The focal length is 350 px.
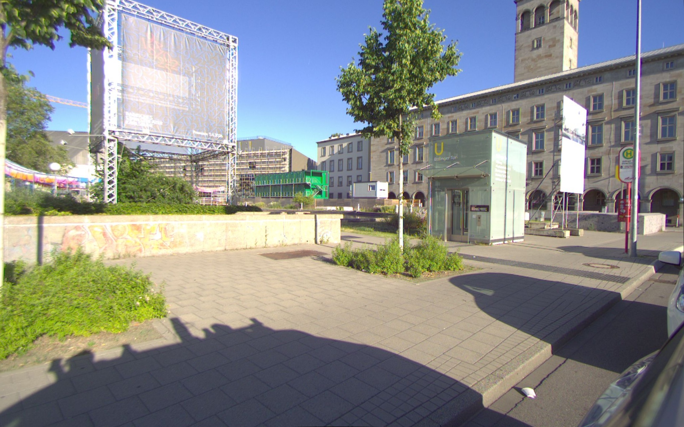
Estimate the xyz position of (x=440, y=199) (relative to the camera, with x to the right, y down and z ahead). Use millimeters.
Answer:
(4335, -405, 14911)

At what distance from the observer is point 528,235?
16956 mm

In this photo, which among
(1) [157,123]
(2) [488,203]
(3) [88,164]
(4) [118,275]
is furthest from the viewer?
(3) [88,164]

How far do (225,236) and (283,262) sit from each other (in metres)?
2.52

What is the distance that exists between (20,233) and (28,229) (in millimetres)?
124

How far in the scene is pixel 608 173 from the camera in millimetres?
46819

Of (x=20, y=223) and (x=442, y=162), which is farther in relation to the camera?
(x=442, y=162)

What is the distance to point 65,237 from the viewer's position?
718cm

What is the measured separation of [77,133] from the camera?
521 inches

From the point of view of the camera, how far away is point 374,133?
8450 mm

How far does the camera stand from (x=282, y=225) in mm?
10615

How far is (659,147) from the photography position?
43034 mm

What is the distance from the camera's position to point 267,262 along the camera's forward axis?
309 inches

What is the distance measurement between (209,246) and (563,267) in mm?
8748

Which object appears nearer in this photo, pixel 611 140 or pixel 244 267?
pixel 244 267

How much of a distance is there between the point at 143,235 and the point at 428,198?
1096cm

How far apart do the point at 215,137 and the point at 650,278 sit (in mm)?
15570

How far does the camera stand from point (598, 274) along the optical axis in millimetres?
7601

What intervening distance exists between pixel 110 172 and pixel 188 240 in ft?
23.4

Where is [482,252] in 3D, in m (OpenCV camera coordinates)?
(4.37, 1.24, 10.67)

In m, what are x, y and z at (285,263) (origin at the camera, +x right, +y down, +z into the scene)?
(-1.13, 1.14, 7.75)

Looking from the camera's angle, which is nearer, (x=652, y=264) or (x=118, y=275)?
(x=118, y=275)

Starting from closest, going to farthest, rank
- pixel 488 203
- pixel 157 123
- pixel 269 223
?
1. pixel 269 223
2. pixel 488 203
3. pixel 157 123
